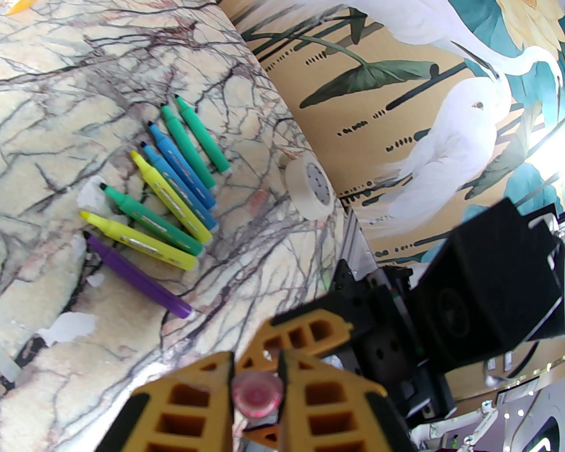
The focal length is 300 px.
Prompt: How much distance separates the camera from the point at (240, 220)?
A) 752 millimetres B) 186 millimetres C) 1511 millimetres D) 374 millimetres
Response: D

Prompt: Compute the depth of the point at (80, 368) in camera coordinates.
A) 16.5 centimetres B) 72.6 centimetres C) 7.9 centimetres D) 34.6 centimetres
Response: A

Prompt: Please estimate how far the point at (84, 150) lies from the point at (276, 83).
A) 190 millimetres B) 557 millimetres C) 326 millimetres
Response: B

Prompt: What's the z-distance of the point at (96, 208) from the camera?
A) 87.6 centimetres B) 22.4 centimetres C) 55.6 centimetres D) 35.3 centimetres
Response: B

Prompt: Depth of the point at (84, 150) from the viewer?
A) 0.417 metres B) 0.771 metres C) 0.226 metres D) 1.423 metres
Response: C

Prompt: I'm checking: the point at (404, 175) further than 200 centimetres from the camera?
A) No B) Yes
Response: A

